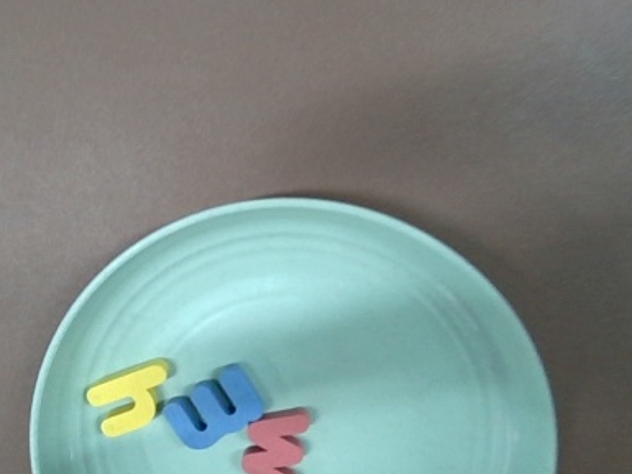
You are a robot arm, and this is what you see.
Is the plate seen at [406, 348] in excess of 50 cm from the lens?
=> Nope.
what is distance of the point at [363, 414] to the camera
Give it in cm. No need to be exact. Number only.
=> 26
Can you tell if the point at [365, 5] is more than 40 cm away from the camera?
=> Nope.
